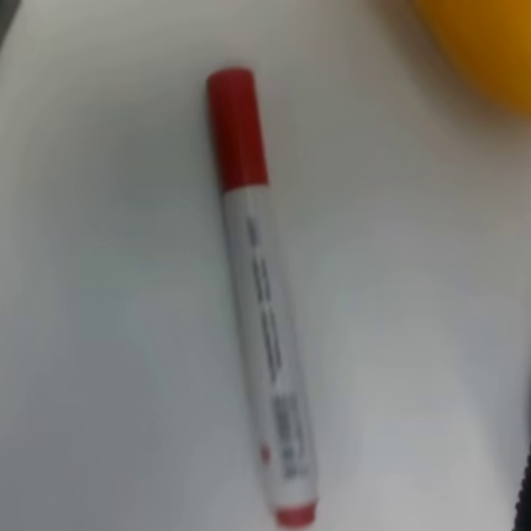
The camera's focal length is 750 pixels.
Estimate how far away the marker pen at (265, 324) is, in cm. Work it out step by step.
True span ≈ 14.8 cm
Edge pixels: (223, 71), (299, 528)
Apparent span = √((299 - 223)² + (528 - 71)²) = 463 px
Distance = focal length × true span / apparent span = 750 × 14.8 / 463 = 24.0 cm
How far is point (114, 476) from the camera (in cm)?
24.7
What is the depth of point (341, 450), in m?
0.25
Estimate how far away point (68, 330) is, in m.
0.25
